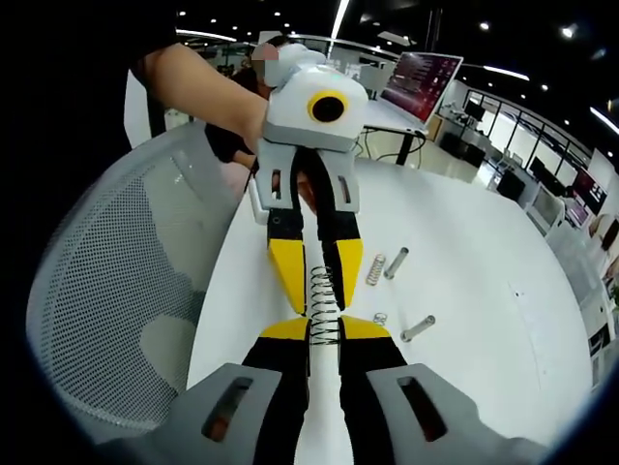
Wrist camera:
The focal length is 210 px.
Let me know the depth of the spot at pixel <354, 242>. It's roughly 5.7in from the lens.
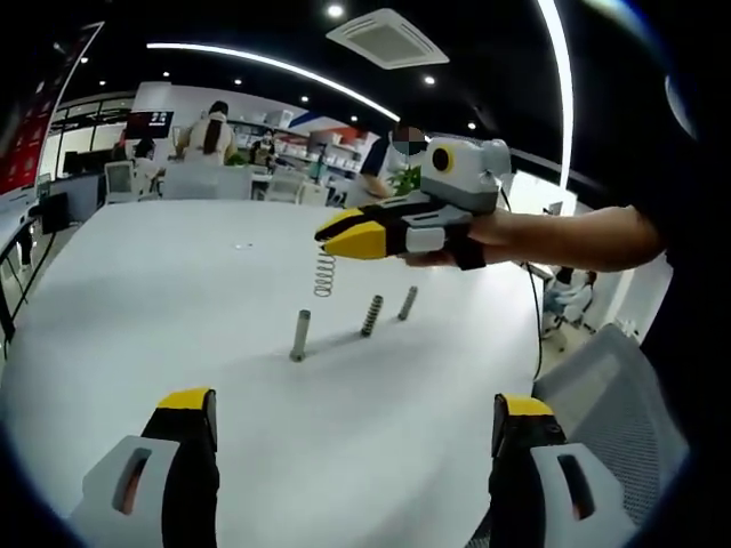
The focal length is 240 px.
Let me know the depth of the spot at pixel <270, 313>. It's roughly 11.9in from the lens.
